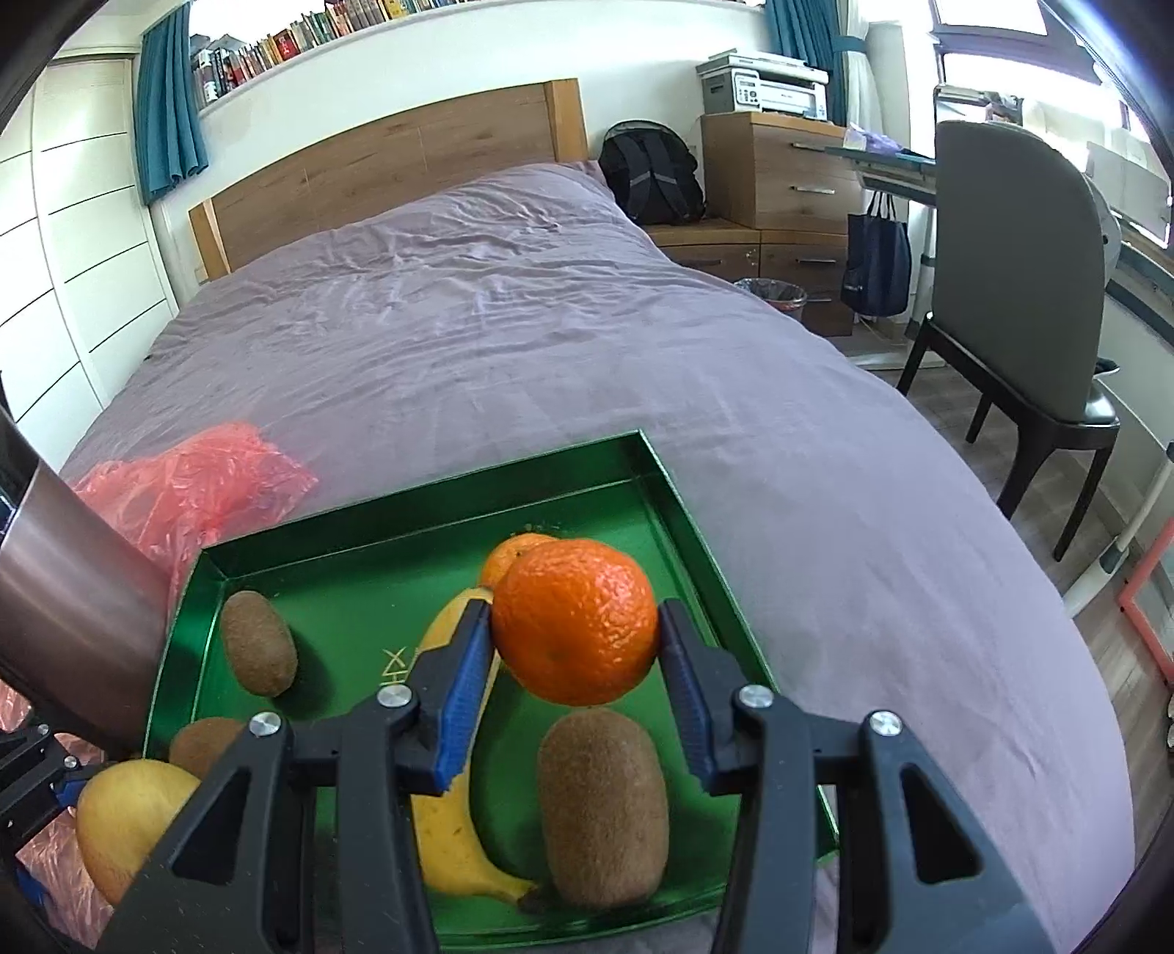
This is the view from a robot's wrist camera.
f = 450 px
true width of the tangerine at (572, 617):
4 centimeters
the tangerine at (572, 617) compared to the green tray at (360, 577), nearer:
the tangerine
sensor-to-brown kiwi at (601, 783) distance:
12 centimeters
